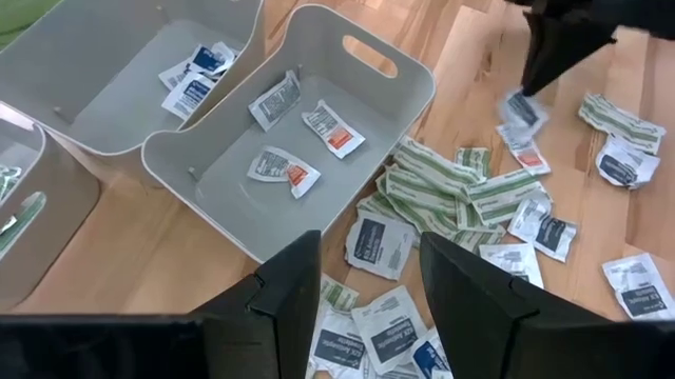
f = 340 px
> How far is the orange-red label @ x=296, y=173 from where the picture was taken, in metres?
Its depth is about 0.308 m.
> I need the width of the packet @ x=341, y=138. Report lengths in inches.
1.1 in wide.
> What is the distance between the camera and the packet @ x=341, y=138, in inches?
Roughly 12.8 in.
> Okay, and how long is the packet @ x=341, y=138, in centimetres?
I make the packet @ x=341, y=138 about 5.7 cm.
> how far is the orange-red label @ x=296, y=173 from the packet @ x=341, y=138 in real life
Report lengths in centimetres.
Looks like 5.5 cm.
